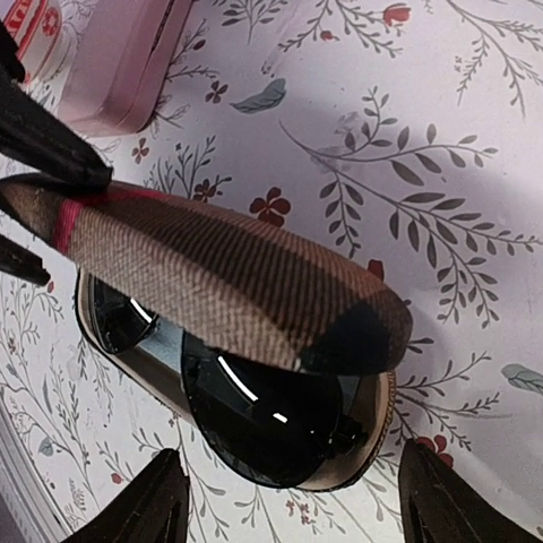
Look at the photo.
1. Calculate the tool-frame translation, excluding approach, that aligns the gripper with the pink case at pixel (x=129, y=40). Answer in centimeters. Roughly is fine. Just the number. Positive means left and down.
8, -12
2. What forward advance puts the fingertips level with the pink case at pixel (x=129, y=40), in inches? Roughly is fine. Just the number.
5
